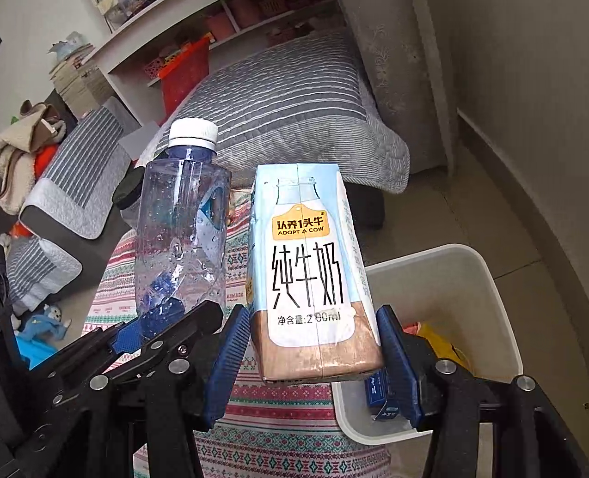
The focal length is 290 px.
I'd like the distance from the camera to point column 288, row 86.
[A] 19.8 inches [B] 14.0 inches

A

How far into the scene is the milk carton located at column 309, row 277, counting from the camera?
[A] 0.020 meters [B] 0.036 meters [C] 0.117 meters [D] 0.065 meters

C

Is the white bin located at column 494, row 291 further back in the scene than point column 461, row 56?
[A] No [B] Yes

A

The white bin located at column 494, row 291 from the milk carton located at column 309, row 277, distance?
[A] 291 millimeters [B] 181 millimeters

A

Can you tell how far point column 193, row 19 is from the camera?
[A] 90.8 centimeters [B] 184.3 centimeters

A

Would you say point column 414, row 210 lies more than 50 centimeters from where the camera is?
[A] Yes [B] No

A

